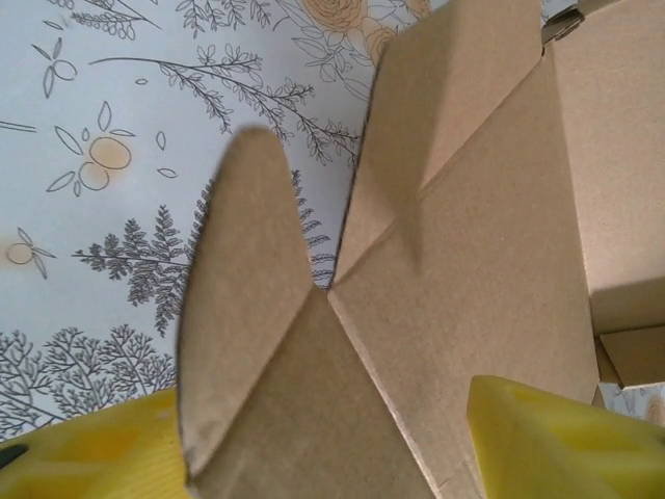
Camera-to-spot at column 170, row 41 range, in centimeters? -> 15.4 cm
What depth does the camera see the spot at column 78, row 413 at, in centimeters? -> 13.2 cm
I'd like the distance from the camera to the spot at column 168, row 77. (in centimeters) -> 15.3 cm
